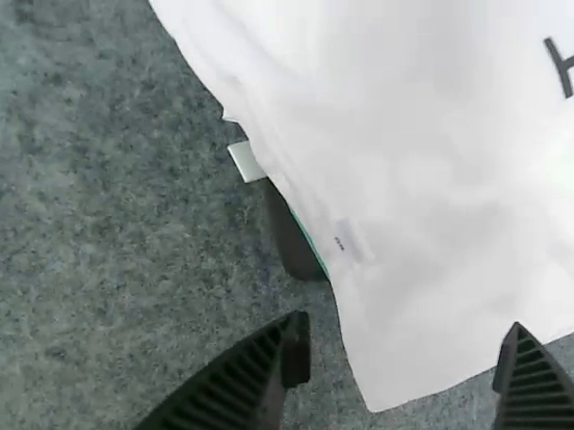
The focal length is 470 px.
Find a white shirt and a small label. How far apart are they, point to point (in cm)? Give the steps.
White shirt: at (437, 177), depth ≈ 14.4 cm
Small label: at (245, 161), depth ≈ 15.2 cm
Difference in the image plane ≈ 6.1 cm
Depth difference = 15.2 - 14.4 = 0.8 cm
Distance = √(difference in the image plane² + depth difference²) = √(6.1² + 0.8²) = 6.2 cm
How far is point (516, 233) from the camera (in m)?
0.152
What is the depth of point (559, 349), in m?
0.220
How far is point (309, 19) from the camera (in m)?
0.129
